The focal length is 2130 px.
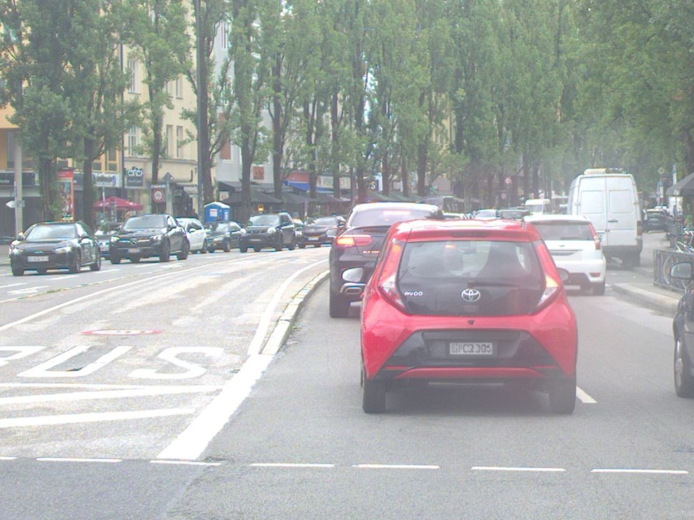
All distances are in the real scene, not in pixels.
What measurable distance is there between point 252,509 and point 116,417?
16.3 feet

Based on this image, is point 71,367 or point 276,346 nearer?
point 71,367

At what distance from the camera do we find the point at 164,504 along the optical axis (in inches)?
446

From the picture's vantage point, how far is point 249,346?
23624 mm

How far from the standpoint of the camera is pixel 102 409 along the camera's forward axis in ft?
54.2

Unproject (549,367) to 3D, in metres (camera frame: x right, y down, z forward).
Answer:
(1.46, 0.77, 15.32)

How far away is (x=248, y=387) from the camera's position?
729 inches

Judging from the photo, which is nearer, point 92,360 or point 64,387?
point 64,387

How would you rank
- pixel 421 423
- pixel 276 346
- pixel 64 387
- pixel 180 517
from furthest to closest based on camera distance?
pixel 276 346 > pixel 64 387 > pixel 421 423 > pixel 180 517

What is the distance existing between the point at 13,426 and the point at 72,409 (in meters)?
1.29

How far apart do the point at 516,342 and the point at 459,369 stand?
0.45m

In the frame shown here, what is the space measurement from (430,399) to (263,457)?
8.24 ft

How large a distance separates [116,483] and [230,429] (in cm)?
300

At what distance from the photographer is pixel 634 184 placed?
57137 millimetres

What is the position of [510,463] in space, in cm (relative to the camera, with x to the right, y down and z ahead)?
(100, 125, 1304)

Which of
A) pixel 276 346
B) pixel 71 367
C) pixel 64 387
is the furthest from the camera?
pixel 276 346

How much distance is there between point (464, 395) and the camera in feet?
51.4

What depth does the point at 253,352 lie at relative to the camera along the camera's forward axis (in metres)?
22.7

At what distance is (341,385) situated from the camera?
61.4 feet

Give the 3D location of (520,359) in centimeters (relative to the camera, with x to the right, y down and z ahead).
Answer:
(125, 72, 1530)

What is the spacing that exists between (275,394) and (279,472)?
5.22m

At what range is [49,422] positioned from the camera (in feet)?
50.5

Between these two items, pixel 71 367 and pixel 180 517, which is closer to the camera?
pixel 180 517
